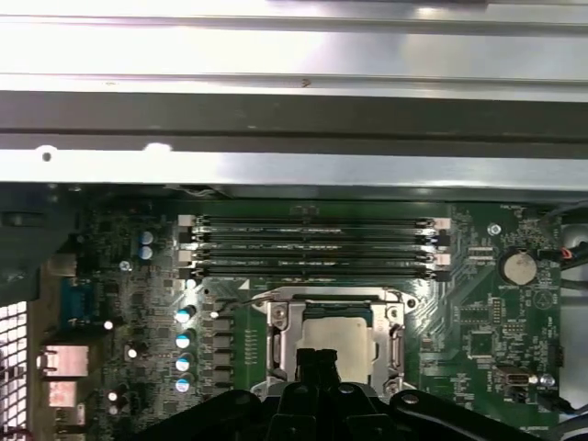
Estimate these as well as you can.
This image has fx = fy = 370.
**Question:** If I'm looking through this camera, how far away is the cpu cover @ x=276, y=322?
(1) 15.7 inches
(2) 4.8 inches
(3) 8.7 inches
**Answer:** (3) 8.7 inches

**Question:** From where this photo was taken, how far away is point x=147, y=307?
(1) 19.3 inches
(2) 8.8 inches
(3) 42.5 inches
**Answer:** (2) 8.8 inches

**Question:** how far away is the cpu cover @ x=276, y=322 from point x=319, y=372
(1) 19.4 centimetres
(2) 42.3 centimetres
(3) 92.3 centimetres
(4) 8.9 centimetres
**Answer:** (4) 8.9 centimetres

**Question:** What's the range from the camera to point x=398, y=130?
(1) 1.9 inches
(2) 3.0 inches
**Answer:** (2) 3.0 inches

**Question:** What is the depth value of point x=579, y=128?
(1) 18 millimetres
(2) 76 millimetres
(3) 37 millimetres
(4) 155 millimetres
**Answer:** (2) 76 millimetres

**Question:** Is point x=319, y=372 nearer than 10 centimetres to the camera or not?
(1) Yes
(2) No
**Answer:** (2) No

